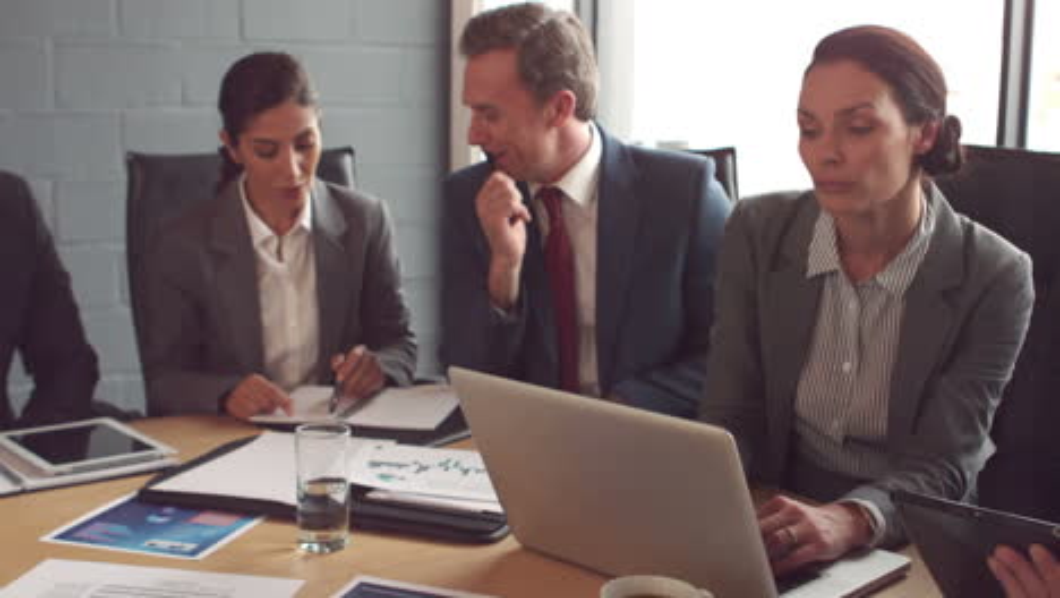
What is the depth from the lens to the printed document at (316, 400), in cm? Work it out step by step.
Edge pixels: (253, 416), (449, 416)
Actual size parallel to the image plane ≈ 29.1 cm
Apparent size = 449 - 253 = 196 px
Focal length ≈ 1330 px
Depth = focal length · actual size / apparent size = 1330 · 29.1 / 196 = 197.5 cm
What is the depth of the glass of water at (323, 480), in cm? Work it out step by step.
Edge pixels: (324, 422), (324, 554)
Actual size parallel to the image plane ≈ 14.5 cm
Apparent size = 554 - 422 = 132 px
Depth = focal length · actual size / apparent size = 1330 · 14.5 / 132 = 146.1 cm
